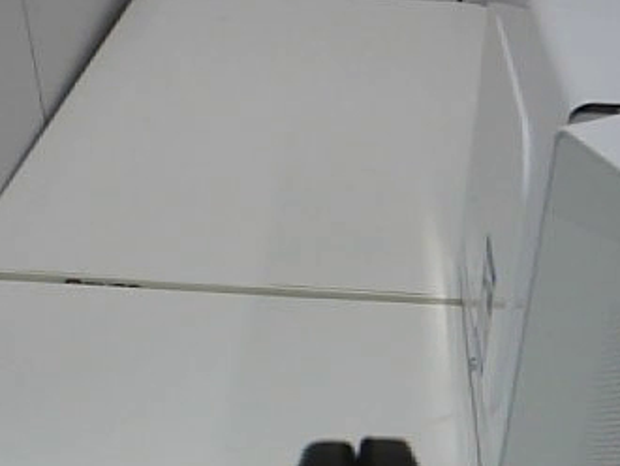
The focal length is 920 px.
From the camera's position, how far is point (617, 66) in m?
0.336

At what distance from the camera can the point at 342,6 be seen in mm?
1112

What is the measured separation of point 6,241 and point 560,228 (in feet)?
1.645

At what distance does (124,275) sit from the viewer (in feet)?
2.195

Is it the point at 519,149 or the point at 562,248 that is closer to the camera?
the point at 562,248

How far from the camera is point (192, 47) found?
101.4 centimetres

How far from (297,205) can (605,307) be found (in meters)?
0.457

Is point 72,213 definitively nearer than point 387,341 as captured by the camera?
No

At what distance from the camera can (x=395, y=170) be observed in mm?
787

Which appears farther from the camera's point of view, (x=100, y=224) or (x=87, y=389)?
(x=100, y=224)

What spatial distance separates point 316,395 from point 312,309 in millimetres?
86

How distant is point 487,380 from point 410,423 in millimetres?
90

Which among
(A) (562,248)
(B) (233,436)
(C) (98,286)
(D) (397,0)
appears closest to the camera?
(A) (562,248)

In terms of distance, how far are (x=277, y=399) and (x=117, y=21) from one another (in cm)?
66.4

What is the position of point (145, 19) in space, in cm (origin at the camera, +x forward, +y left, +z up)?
(108.5, 18.7, 24.3)

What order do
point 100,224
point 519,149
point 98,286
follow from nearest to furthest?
point 519,149
point 98,286
point 100,224

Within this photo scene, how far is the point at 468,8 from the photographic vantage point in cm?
109.9

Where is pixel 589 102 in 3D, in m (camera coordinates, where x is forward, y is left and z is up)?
(0.314, -0.095, 0.044)

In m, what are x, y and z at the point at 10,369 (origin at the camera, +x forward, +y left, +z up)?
(0.589, 0.187, -0.085)

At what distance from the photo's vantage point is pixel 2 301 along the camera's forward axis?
647 millimetres

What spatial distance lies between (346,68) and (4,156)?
0.360 m

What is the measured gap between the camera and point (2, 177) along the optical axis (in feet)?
2.500

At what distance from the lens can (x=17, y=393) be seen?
56.9cm
